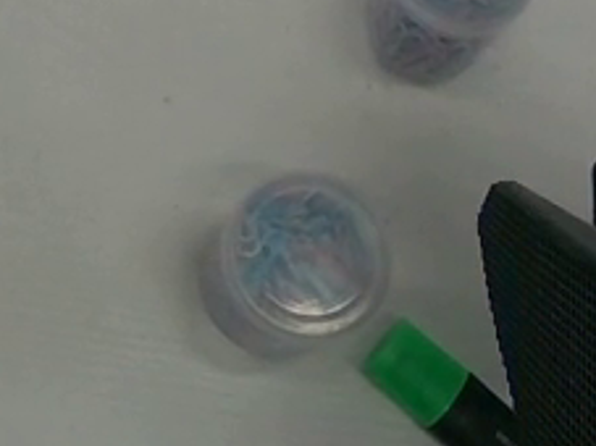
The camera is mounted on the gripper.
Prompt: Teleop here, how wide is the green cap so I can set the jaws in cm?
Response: 3.4

